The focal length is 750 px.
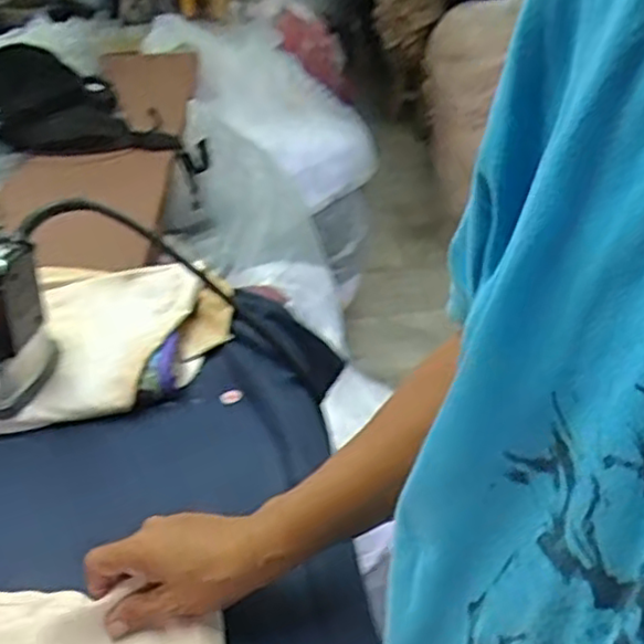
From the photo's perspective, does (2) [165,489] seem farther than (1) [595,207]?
Yes

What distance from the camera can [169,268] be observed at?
0.777 m

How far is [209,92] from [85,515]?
1206 millimetres

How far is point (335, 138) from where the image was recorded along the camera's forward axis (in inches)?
72.31

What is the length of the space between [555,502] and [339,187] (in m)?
1.679

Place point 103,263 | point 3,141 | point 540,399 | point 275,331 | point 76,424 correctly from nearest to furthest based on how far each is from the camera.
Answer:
point 540,399
point 76,424
point 275,331
point 103,263
point 3,141

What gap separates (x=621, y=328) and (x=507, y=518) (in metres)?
0.068

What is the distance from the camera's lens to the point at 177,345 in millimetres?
694

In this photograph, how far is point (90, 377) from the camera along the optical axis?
2.144 ft

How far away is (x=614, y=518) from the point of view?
0.613ft

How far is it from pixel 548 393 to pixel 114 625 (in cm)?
34.5

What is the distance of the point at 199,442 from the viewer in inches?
25.72

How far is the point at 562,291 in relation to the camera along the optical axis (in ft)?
0.663

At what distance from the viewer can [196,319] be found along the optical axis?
72.9 centimetres

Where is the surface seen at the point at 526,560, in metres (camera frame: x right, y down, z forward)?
(0.058, 0.068, 0.216)

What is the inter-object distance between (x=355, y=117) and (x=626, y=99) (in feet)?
5.981

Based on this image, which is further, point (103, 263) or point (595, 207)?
point (103, 263)

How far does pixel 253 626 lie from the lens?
0.453 metres

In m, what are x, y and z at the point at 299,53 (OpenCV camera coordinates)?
(-0.086, -0.949, 2.776)

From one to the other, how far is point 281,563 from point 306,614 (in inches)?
2.17

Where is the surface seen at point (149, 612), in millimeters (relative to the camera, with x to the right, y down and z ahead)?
(-105, 178, 438)

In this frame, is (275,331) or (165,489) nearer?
(165,489)

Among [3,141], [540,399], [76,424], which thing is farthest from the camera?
[3,141]
